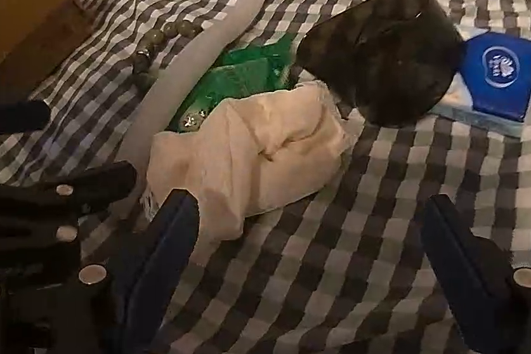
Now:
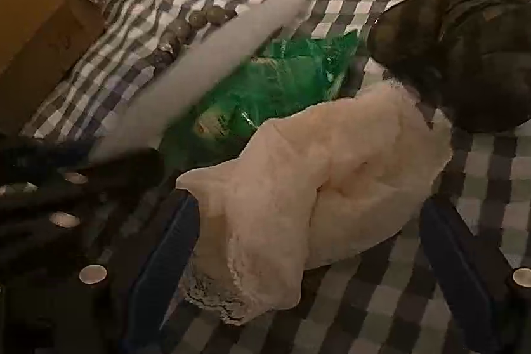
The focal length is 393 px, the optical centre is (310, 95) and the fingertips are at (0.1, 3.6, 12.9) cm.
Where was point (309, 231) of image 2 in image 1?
[249, 187]
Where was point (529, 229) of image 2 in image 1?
[417, 200]
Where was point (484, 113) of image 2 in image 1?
[391, 111]
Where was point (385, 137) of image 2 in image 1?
[309, 121]
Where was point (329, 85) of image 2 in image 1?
[277, 80]
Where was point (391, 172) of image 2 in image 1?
[311, 149]
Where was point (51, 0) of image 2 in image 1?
[47, 4]
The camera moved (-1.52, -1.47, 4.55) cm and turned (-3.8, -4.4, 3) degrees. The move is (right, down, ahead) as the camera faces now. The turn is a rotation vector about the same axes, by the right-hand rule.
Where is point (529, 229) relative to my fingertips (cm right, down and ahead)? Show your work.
Same point in image 1: (417, 200)
Lens distortion: too large to triangulate
Depth ≈ 11.9 cm
Right of the camera ≈ 7.9 cm
Down from the camera ≈ 4.8 cm
From the fingertips = (right, down, depth) - fingertips = (7.9, 4.8, 11.9) - (0.1, 3.6, 12.9) = (7.8, 1.2, -1.0) cm
Between the fingers? no
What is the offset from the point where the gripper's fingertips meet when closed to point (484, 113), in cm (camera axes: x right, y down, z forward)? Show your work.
Same point in image 1: (391, 111)
Lens distortion: too large to triangulate
Depth ≈ 14.0 cm
Right of the camera ≈ 6.7 cm
Down from the camera ≈ 0.7 cm
From the fingertips = (right, down, depth) - fingertips = (6.7, 0.7, 14.0) - (0.1, 3.6, 12.9) = (6.6, -2.9, 1.1) cm
Between the fingers? no
